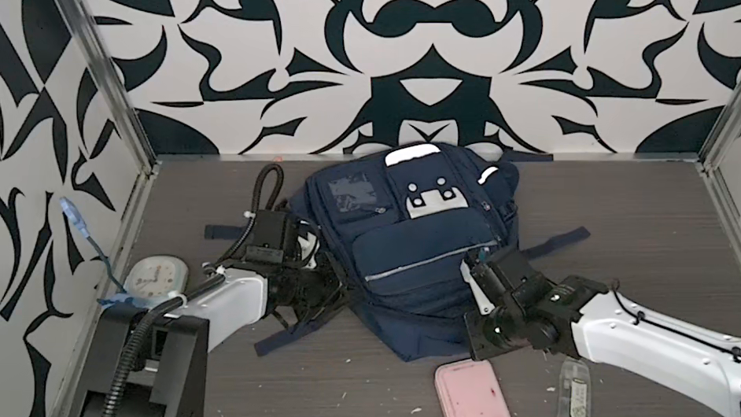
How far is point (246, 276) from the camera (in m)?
0.681
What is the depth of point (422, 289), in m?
0.945
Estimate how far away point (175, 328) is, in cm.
50.7
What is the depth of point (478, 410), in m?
0.875
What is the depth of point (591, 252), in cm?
112.9
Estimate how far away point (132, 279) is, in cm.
101.9
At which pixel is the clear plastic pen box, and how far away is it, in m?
(573, 376), 0.928 m
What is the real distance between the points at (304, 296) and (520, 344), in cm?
30.4
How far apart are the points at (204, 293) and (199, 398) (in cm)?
11.1
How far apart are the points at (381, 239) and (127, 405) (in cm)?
59.0
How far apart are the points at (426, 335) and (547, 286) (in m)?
0.269
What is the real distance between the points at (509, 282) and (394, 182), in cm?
49.1
